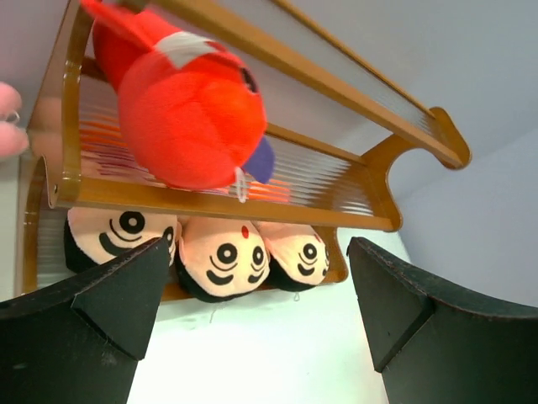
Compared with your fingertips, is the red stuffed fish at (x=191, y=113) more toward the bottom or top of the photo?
top
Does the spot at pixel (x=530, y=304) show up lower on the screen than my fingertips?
yes
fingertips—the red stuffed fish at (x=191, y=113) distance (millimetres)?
roughly 111 mm
